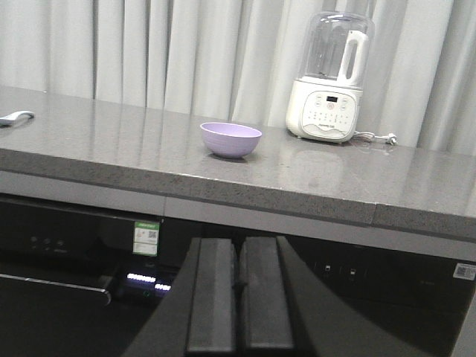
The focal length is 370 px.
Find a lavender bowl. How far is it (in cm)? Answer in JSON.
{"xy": [230, 140], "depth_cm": 73.8}
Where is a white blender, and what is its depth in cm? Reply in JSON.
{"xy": [324, 102], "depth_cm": 104.5}
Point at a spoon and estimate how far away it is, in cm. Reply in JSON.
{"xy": [12, 117], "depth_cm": 80.4}
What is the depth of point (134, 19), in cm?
118.6
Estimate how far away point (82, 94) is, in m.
1.276
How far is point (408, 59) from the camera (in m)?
1.201
